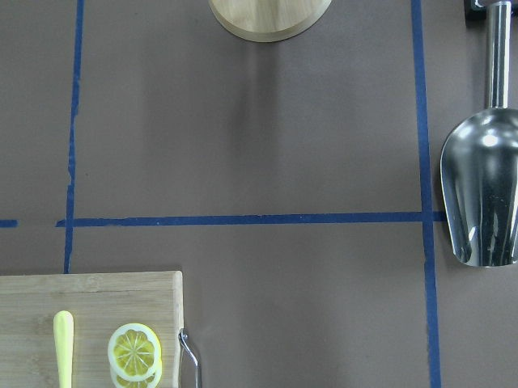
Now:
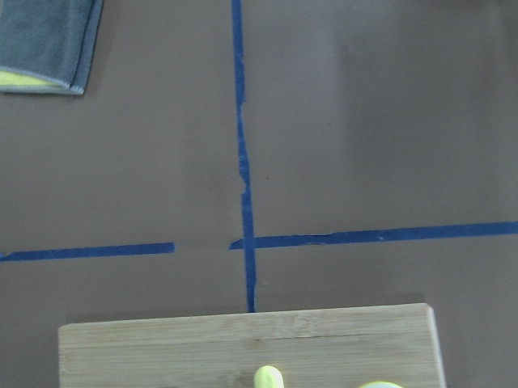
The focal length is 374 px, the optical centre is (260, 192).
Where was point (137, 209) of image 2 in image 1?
out of view
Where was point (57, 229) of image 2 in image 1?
out of view
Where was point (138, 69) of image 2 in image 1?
out of view
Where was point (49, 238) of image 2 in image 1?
out of view
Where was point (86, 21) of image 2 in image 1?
out of view
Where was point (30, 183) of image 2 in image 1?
out of view
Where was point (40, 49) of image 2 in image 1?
out of view
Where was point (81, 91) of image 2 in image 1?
out of view
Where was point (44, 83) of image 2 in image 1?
out of view
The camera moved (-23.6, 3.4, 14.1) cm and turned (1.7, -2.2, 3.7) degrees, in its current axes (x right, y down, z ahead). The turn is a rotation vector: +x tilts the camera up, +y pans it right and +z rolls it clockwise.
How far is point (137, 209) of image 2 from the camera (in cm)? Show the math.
Same point in image 1: out of view, so can't triangulate
Depth by eye: about 34.7 cm
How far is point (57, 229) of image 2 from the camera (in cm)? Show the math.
Same point in image 1: out of view, so can't triangulate
Depth by eye: about 36.4 cm
